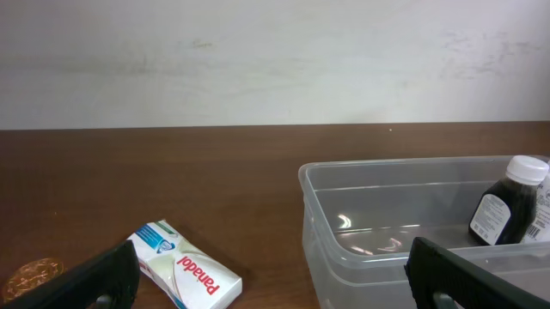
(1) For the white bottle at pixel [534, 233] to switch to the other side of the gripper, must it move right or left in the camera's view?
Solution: left
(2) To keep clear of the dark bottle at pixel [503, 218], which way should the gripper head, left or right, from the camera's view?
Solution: left
